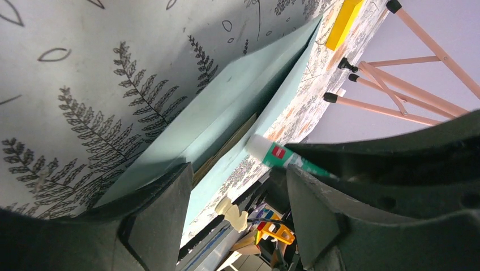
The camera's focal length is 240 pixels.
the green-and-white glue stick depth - 177 millimeters
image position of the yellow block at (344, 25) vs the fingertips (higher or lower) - higher
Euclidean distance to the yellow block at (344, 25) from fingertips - 191 millimeters
